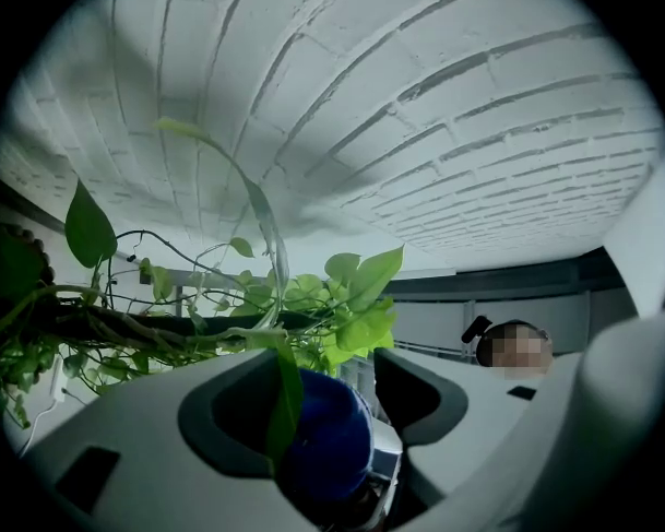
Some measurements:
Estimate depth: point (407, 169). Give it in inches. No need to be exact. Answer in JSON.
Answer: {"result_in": 11}
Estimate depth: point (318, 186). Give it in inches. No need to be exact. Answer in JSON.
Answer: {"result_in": 13}
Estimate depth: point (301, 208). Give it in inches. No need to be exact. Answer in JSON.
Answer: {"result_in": 17}
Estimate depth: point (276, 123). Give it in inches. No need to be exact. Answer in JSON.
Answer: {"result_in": 7}
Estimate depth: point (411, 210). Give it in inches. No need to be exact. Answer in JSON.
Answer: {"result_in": 17}
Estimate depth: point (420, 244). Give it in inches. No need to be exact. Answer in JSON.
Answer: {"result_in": 28}
